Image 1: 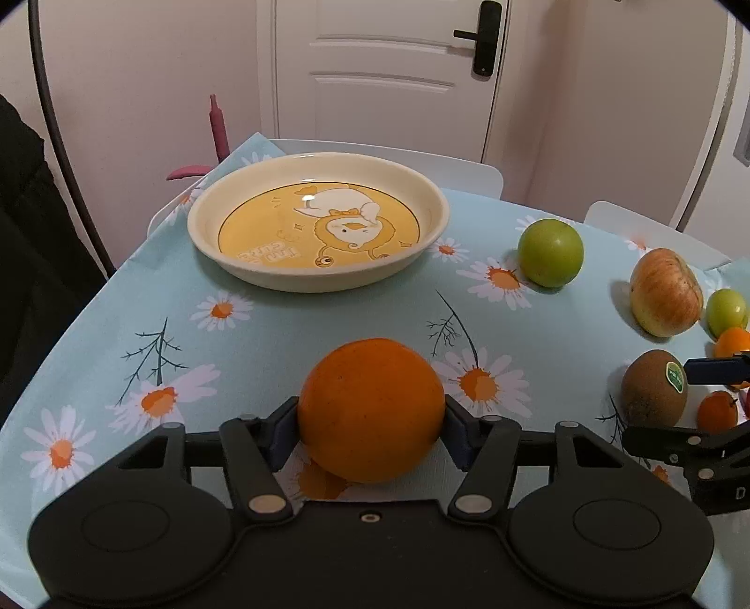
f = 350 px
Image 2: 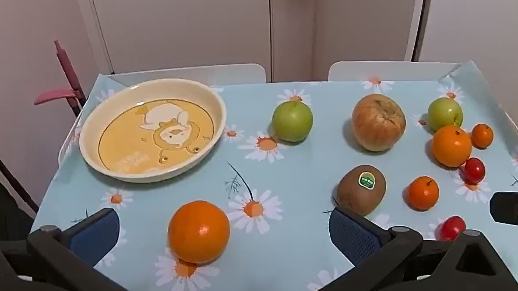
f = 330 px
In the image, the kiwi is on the right.
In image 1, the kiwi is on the right.
